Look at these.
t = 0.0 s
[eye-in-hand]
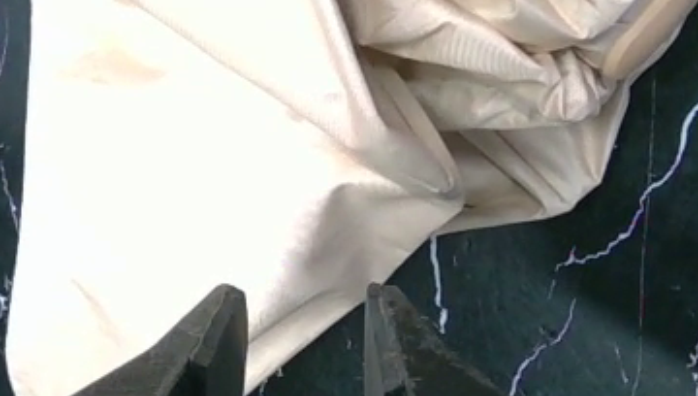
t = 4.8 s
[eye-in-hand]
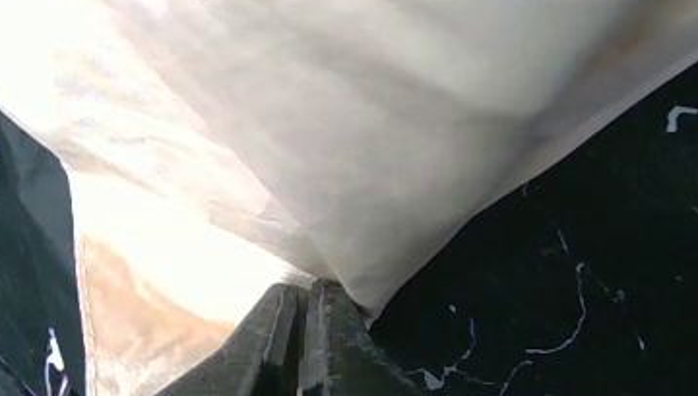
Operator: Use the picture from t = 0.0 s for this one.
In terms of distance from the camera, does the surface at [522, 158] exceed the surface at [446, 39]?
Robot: yes
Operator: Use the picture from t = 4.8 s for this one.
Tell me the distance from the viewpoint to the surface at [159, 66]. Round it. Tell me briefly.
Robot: I'd estimate 16 centimetres.
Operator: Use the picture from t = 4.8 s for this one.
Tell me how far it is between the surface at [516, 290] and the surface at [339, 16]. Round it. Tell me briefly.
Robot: approx 5 centimetres
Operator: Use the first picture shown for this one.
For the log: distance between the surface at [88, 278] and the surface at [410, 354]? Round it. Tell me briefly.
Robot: Best guess: 12 centimetres.
